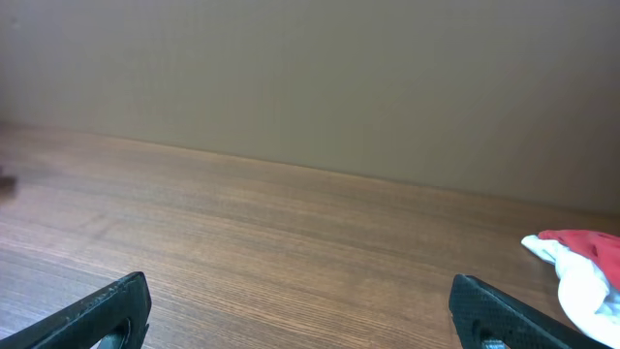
[request] whats closer to the camera the point at (377, 70) or the point at (295, 132)
Format: JSON
[reply] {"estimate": "point at (377, 70)"}
[request] whats closer to the camera the point at (455, 83) or the point at (299, 161)
Format: JSON
[reply] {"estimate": "point at (455, 83)"}
[request] whats closer to the camera the point at (569, 69) or the point at (488, 147)
Format: JSON
[reply] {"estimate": "point at (569, 69)"}
[request] Checking: how far is the point at (559, 157) from my camera right now, in m? Format: JSON
[reply] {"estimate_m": 0.518}
[request] Now find how far the point at (559, 157) is from the point at (295, 132). [m] Format: JSON
[reply] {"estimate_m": 0.459}
